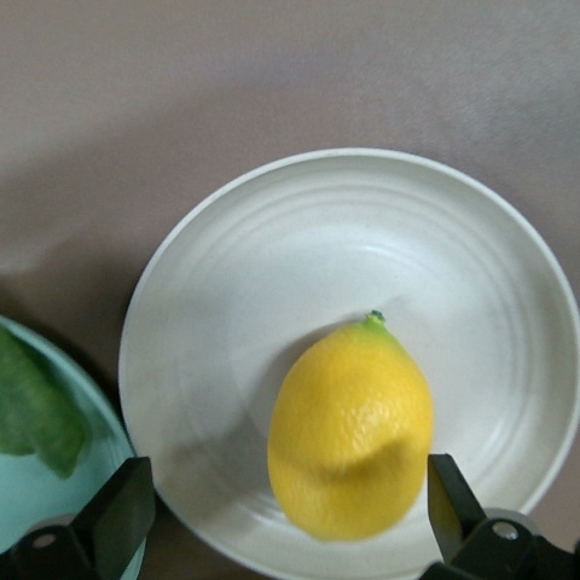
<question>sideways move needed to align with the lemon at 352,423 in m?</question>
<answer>right: 0.021 m</answer>
